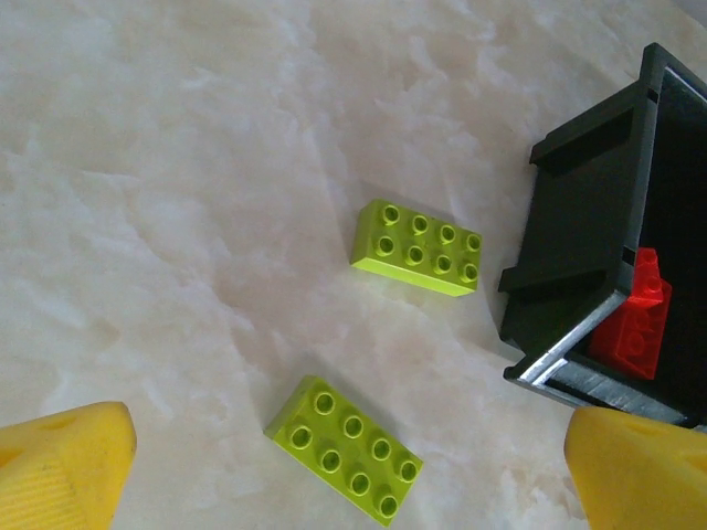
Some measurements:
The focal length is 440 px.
Find the distance between the point @ x=166, y=166 and the camera. Measure in mm. Use a full sentence.
Looking through the camera, the point @ x=166, y=166 is about 197 millimeters away.
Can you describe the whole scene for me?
Two lime-green toy bricks with studs on top lie on a pale, marble-patterned surface. To the right is a black container with something red inside it. Two yellow gripper fingers poke in at the lower corners.
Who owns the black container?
The photo can't show who owns it.
How far would I have to move to get from point x=641, y=430 to point x=157, y=131 in a straight line (mm)? Use a full sentence.
The segment joining point x=641, y=430 and point x=157, y=131 has a length of 206 millimeters.
Straight-line distance, point x=420, y=218 to the point @ x=166, y=166 (mm)? Use a full sentence.
As the crow flies, point x=420, y=218 to the point @ x=166, y=166 is 121 millimeters.
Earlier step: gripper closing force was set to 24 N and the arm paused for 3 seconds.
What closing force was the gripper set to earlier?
24 N
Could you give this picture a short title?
Toy Bricks Beside a Bin
